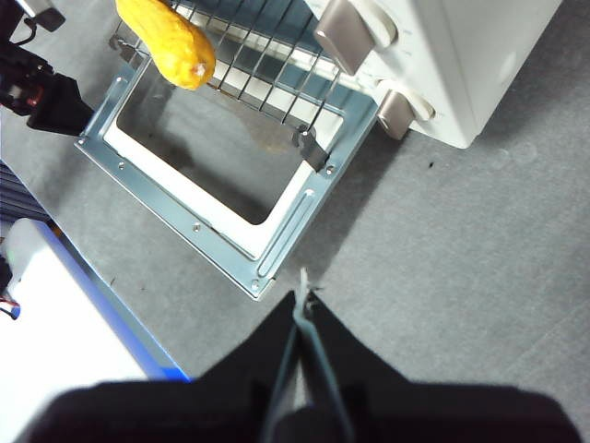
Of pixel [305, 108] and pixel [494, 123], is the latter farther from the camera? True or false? false
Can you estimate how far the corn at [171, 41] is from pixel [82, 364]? 332 mm
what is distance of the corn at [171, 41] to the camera 285 mm
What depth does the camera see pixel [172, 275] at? 395 mm
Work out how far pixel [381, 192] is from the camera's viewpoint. 316 mm
